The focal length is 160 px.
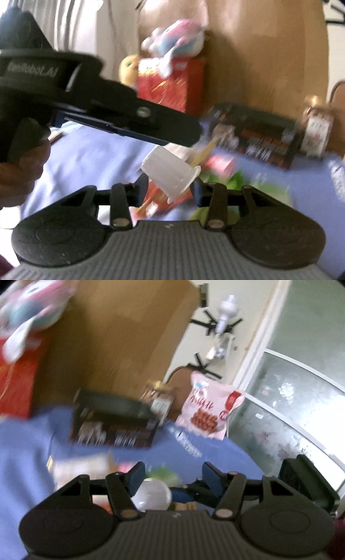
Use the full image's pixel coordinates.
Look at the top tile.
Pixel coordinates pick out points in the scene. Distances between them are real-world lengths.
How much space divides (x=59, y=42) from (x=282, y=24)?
4.080ft

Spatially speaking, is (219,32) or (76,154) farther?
(219,32)

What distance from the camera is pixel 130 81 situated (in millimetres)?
560

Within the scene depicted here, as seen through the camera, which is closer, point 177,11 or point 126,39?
point 177,11

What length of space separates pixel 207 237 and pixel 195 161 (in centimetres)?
16.8

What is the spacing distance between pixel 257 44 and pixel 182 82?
0.26 m

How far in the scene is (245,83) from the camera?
0.44m

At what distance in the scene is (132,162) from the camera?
0.28 m

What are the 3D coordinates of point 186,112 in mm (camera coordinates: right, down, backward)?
(54, -77, -469)

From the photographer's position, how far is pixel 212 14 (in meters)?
0.41

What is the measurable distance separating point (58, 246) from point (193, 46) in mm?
490

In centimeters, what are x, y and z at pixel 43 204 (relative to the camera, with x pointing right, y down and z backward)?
(-18.5, 9.8, -17.0)

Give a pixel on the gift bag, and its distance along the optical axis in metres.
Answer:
(170,84), 0.462 metres

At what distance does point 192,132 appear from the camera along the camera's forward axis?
8.1cm

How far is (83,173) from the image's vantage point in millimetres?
246

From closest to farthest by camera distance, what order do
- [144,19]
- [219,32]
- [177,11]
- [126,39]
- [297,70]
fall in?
[297,70], [219,32], [177,11], [144,19], [126,39]

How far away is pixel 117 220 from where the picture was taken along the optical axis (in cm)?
5.8

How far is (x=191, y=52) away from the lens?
0.42 m

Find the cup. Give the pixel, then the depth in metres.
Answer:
[170,172], 0.120 metres
